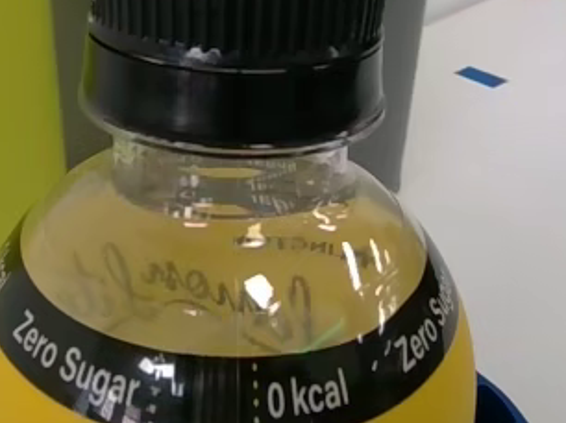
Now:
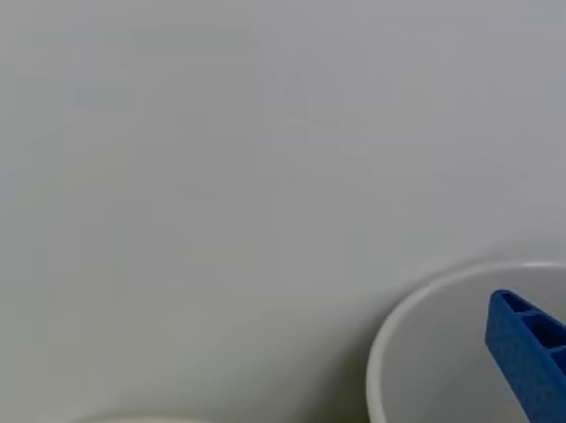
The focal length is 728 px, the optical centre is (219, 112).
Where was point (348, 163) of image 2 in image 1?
out of view
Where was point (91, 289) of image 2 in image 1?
out of view
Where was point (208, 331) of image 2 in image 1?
out of view
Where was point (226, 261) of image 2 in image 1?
out of view
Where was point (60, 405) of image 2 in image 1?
out of view
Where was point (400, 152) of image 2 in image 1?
out of view
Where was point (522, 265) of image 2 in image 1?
out of view
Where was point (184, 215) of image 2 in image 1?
out of view
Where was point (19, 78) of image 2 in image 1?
out of view
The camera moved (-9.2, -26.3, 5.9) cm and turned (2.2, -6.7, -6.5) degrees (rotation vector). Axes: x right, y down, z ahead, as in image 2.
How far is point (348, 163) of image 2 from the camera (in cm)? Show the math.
In image 1: out of view, so can't triangulate
Estimated depth: about 32.9 cm
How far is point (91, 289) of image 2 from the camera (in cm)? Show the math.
In image 1: out of view, so can't triangulate
Estimated depth: about 28.4 cm
